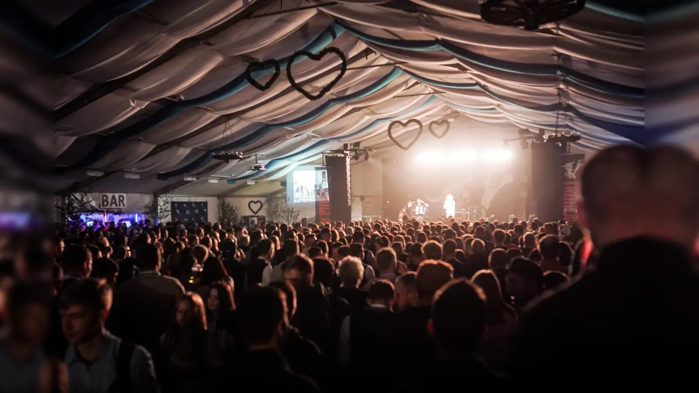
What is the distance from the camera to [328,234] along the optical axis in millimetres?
8250

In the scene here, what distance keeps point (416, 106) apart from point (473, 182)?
633cm

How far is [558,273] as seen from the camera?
12.2ft

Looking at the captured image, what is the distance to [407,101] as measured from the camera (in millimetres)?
16500

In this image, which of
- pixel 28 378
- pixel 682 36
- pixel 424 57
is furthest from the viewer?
pixel 424 57

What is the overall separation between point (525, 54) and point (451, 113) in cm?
1404

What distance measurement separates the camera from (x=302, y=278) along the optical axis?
376 centimetres

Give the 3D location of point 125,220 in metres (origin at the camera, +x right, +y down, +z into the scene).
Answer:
(-7.68, 0.83, 18.34)

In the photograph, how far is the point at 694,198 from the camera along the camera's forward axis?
1.22m

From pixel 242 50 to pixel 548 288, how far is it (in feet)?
21.8

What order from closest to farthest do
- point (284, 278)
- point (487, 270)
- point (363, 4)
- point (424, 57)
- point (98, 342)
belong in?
point (98, 342)
point (487, 270)
point (284, 278)
point (363, 4)
point (424, 57)

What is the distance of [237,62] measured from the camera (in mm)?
10141

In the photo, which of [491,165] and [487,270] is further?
[491,165]

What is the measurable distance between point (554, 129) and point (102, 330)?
15316 mm

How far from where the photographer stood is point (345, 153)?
16.5 m

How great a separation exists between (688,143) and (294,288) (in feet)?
8.15

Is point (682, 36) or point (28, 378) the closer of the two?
point (28, 378)

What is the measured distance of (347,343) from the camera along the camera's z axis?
3152 millimetres

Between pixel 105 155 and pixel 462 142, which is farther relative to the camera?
pixel 462 142

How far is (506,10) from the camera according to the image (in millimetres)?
4242

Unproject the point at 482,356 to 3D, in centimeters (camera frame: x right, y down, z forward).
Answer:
(62, 75, 249)

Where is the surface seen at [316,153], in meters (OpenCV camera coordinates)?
(-1.31, -1.71, 21.36)

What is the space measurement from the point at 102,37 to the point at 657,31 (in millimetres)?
7477
